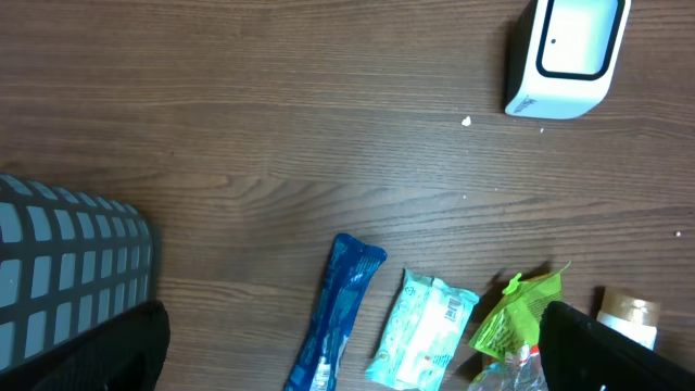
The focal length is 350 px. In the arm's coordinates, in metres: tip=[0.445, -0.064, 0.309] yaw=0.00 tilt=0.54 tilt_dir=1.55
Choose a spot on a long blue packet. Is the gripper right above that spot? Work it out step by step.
Long blue packet: at (358, 259)
Where the gripper would land: (344, 250)
Error right in the image ≈ 0.015 m
Error up in the image ≈ -0.008 m
Image right, in the arm's axes = (cos(yaw), sin(yaw)) = (cos(0.00), sin(0.00)) = (1.000, 0.000)
Image up, in the arm's axes = (-sin(yaw), cos(yaw)) = (0.000, 1.000)
Move = error right · image right + error up · image up = 0.015 · (1.000, 0.000) + (-0.008) · (0.000, 1.000) = (0.015, -0.008) m
Goal = tip + move = (0.445, -0.064) + (0.015, -0.008) = (0.460, -0.072) m
Distance to move = √(0.015² + (-0.008)²) = 0.017 m
Lined up (within 0.02 m)? 0.017 < 0.02, so yes
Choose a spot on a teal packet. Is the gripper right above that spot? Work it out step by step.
Teal packet: at (432, 307)
Where the gripper would land: (344, 250)
Error right in the image ≈ 0.094 m
Error up in the image ≈ -0.059 m
Image right, in the arm's axes = (cos(yaw), sin(yaw)) = (cos(0.00), sin(0.00)) = (1.000, 0.000)
Image up, in the arm's axes = (-sin(yaw), cos(yaw)) = (0.000, 1.000)
Move = error right · image right + error up · image up = 0.094 · (1.000, 0.000) + (-0.059) · (0.000, 1.000) = (0.094, -0.059) m
Goal = tip + move = (0.445, -0.064) + (0.094, -0.059) = (0.539, -0.123) m
Distance to move = √(0.094² + (-0.059)²) = 0.111 m
Lined up (within 0.02 m)? 0.111 ≥ 0.02, so no
